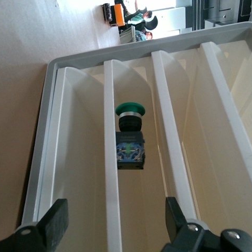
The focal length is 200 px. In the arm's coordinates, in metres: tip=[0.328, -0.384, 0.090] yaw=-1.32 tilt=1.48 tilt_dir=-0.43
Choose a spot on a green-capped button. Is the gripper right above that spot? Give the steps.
Green-capped button: at (129, 134)
Where the gripper would land: (5, 214)
Gap right in the image ~ 0.013 m
Gap up in the image ~ 0.092 m
Image right, in the arm's axes = (cos(yaw), sin(yaw)) = (cos(-1.32), sin(-1.32)) = (0.248, -0.969)
Image up, in the arm's axes = (-sin(yaw), cos(yaw)) = (0.969, 0.248)
Move = gap right * image right + gap up * image up = 0.013 * (0.248, -0.969) + 0.092 * (0.969, 0.248) = (0.092, 0.010) m
Goal = tip + move = (0.328, -0.384) + (0.092, 0.010) = (0.420, -0.374) m
Length of the move = sqrt(0.092**2 + 0.010**2) = 0.093 m
Lined up (within 0.02 m)? 0.093 >= 0.02, so no
